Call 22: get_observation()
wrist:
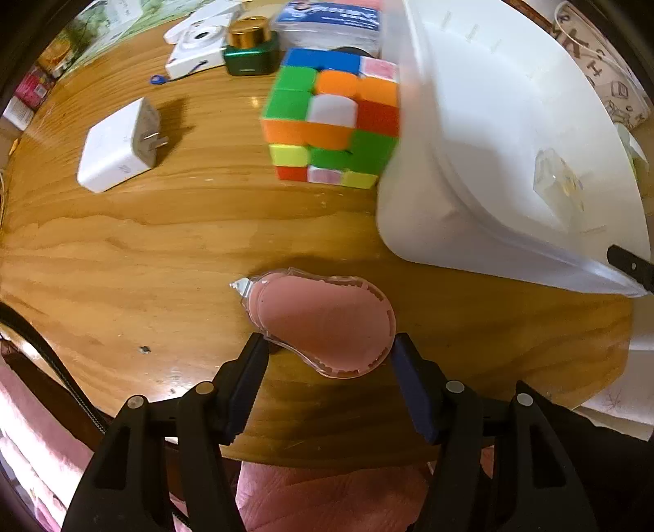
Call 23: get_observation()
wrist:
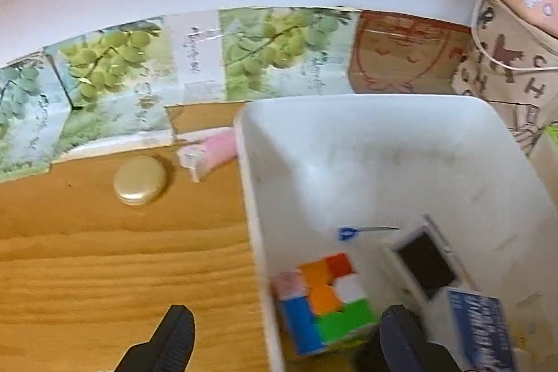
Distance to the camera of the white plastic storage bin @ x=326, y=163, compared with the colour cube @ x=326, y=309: farther.
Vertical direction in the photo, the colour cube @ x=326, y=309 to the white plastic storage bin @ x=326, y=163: up.
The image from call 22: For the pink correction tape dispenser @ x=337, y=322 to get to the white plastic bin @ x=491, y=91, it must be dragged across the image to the right.
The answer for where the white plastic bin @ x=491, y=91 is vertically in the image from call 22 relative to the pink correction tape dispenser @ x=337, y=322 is up.
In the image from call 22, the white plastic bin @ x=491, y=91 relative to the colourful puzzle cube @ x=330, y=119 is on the right.
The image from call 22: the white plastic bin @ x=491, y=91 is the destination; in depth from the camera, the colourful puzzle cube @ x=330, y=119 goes farther
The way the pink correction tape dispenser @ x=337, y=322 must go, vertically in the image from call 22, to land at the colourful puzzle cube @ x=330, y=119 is up.
